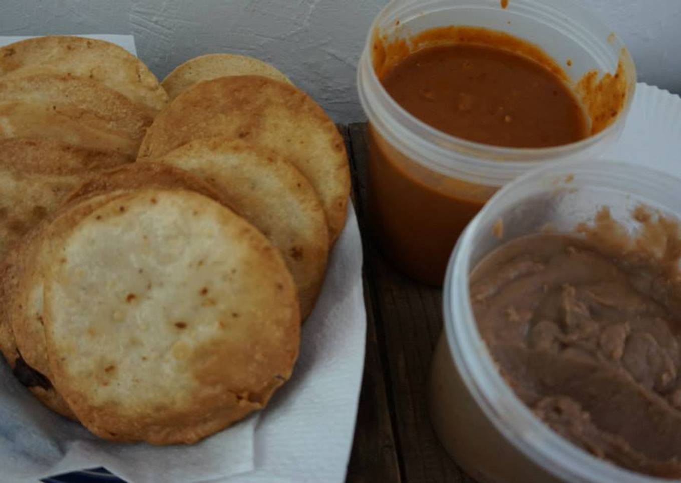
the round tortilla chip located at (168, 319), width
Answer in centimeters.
10.0 centimeters.
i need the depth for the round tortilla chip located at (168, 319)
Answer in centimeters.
42.0 centimeters.
